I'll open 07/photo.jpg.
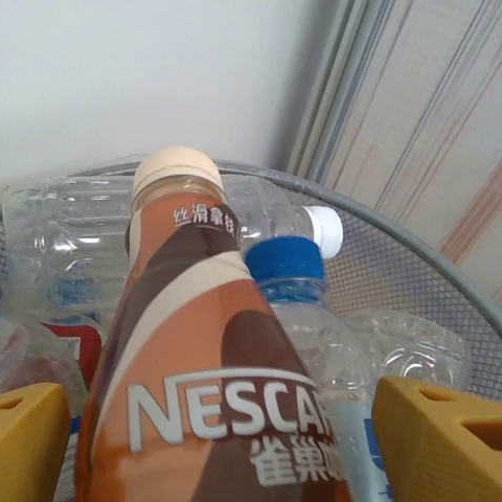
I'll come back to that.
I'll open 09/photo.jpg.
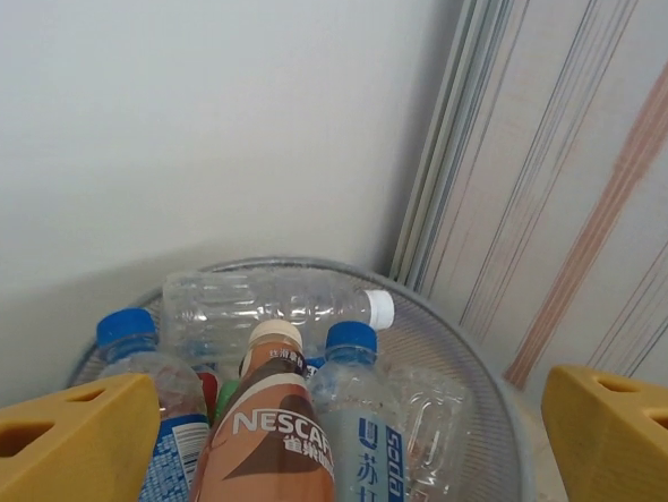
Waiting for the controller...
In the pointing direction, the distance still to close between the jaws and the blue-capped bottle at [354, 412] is 9 centimeters.
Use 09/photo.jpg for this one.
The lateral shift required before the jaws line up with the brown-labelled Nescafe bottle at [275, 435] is 3 centimeters left.
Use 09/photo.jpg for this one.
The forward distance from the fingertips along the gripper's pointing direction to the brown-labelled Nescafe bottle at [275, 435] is 5 centimeters.
